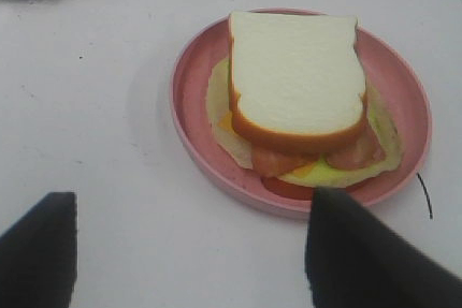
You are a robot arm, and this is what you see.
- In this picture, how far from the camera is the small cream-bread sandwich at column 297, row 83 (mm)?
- 403 mm
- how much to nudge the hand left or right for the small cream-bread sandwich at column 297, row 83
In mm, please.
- 85 mm right
